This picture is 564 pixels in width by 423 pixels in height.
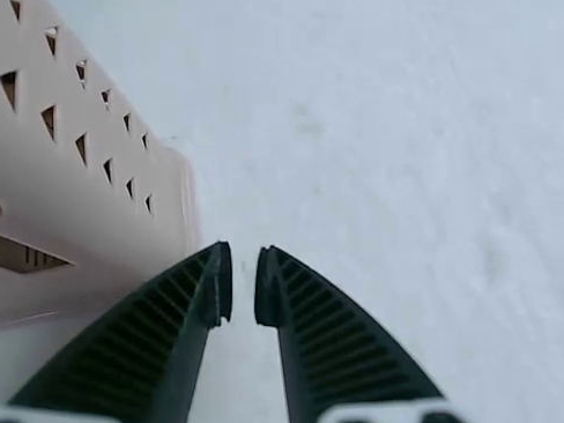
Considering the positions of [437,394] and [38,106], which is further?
[38,106]

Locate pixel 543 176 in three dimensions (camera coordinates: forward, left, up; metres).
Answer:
(0.220, -0.108, 0.015)

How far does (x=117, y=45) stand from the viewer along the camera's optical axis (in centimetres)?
30.1

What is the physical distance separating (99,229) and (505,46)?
19.9 cm

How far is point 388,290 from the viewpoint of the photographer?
0.711 ft

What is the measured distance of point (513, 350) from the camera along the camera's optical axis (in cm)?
19.9

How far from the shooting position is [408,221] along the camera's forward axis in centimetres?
22.6

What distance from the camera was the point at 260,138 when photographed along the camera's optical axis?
0.256m

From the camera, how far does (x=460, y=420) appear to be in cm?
7.9

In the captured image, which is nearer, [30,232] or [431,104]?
[30,232]

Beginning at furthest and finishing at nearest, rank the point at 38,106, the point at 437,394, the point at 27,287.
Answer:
the point at 27,287
the point at 38,106
the point at 437,394

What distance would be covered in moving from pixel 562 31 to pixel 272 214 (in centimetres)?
15.7

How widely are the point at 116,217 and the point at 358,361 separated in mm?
113

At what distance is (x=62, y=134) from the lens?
0.150 meters

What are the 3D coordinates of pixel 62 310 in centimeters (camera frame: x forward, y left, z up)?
(24.0, 10.2, -4.6)

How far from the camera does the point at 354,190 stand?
0.236 meters

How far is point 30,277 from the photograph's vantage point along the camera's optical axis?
0.637 ft

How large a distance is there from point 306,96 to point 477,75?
80 millimetres

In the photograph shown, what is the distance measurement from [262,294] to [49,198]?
68mm

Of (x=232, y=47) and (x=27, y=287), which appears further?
(x=232, y=47)

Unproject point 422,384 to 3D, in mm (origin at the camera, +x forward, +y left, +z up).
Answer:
(90, -24, -29)

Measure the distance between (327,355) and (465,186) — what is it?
150 millimetres

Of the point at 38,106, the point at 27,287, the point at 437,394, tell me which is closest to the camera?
the point at 437,394
